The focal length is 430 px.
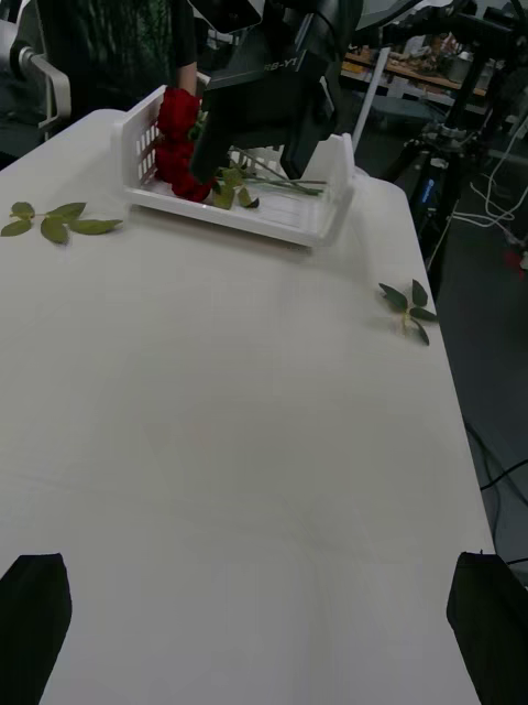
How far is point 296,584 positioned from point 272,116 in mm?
379

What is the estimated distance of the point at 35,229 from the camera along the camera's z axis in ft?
1.98

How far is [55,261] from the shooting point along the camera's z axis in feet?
1.85

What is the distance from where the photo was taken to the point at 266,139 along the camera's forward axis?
36.5cm

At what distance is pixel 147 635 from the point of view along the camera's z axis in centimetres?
29.9

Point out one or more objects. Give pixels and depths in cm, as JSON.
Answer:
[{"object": "red flowers", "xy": [177, 142], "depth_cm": 73.2}]

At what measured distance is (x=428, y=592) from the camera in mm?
361

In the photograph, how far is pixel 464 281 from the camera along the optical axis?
2.42 metres

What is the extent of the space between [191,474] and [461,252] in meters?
2.72

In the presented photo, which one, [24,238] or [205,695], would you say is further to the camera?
[24,238]

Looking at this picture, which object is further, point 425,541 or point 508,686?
point 425,541

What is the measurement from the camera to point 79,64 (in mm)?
1186

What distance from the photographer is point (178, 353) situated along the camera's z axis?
49.4 centimetres

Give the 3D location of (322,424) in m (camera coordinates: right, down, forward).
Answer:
(0.066, 0.077, 0.464)

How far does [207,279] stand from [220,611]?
1.353 feet

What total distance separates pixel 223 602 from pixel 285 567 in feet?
0.19

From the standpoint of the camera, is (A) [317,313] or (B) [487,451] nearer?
(A) [317,313]

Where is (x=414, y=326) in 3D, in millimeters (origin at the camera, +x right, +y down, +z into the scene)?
(220, -38, 623)
